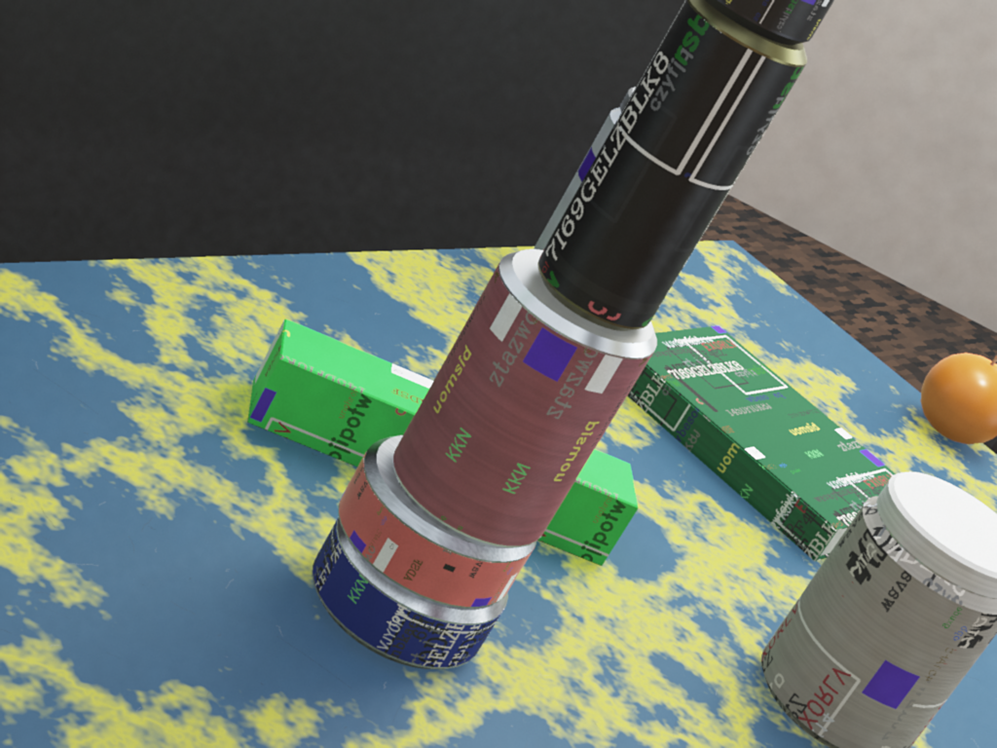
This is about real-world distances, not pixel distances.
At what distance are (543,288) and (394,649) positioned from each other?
17.4 centimetres

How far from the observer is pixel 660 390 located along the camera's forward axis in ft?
3.954

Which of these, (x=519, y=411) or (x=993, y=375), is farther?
(x=993, y=375)

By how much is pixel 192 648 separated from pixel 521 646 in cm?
18.1

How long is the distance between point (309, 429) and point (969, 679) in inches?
16.25

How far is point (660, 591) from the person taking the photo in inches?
40.69

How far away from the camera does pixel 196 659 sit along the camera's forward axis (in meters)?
0.801

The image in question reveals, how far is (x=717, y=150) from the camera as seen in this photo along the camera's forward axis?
2.509 feet

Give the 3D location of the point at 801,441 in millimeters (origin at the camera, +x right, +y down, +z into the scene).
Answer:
(187, 42, 1225)

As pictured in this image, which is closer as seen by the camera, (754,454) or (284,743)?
(284,743)

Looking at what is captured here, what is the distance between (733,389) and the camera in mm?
1244

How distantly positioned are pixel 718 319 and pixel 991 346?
10.855 feet

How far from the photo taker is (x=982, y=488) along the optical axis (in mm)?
1377

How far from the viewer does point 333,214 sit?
1.436 m

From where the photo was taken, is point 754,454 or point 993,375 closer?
point 754,454

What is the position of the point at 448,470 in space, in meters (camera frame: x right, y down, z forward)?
(-0.021, 0.040, 0.824)

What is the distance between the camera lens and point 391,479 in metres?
0.850
